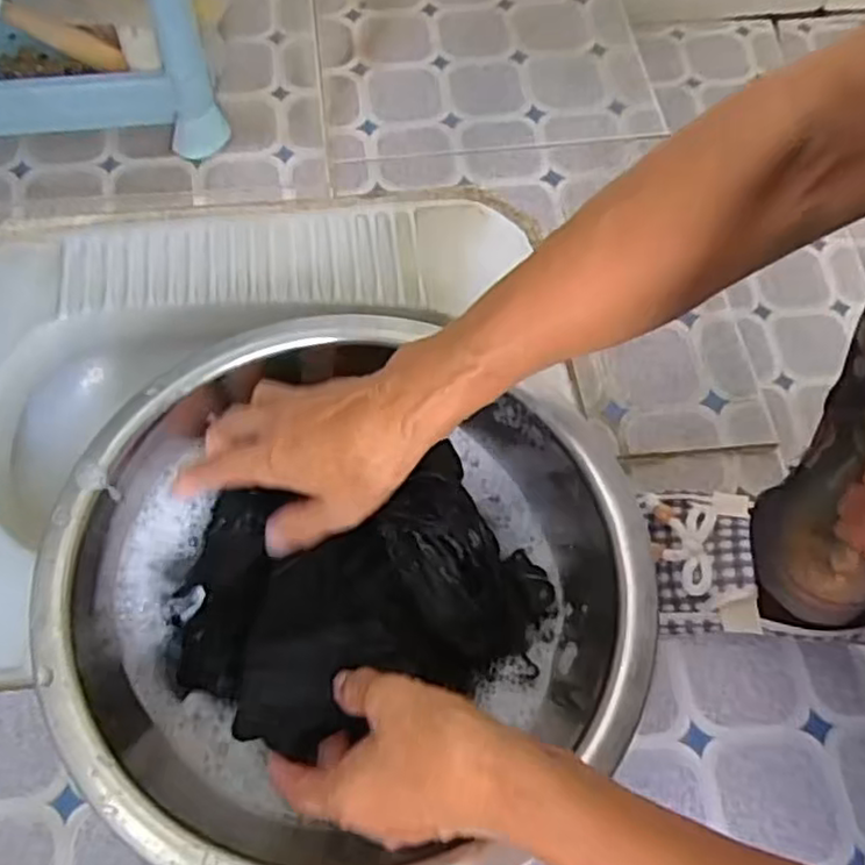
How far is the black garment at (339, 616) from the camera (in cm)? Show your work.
Edge pixels: (183, 697), (520, 551)
Actual size ≈ 21.4 cm
Size in pixels = sqrt((520 - 183)^2 + (697 - 551)^2) = 367 px
Focal length ≈ 770 px
Depth = focal length * actual size / size in pixels = 770 * 21.4 / 367 = 44.9 cm
